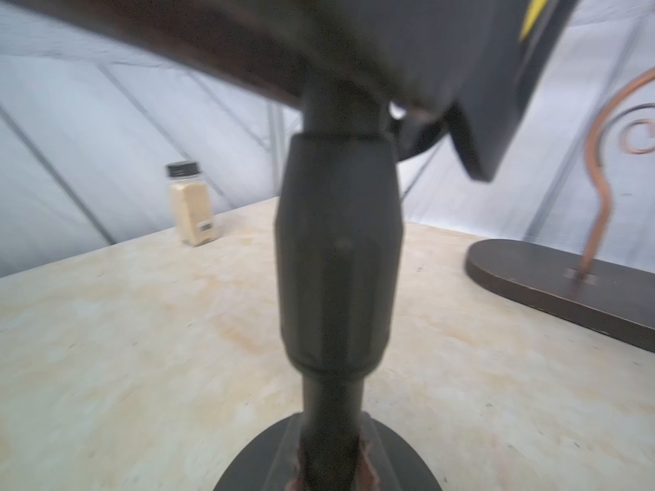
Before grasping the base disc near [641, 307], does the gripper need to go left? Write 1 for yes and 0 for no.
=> 0
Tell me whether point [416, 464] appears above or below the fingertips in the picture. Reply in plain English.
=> In the picture, point [416, 464] is below the fingertips.
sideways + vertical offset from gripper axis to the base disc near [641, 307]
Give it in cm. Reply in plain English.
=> Aligning the claw with the base disc near [641, 307] in the end effector's frame takes 26.2 centimetres right and 4.9 centimetres down.
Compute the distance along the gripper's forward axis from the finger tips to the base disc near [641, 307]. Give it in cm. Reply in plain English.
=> The base disc near [641, 307] lies ahead of the gripper tips, along the gripper axis, by 13.3 centimetres.
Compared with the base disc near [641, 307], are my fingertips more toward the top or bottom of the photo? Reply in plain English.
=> The fingertips are nearer the bottom of the photo than the base disc near [641, 307].
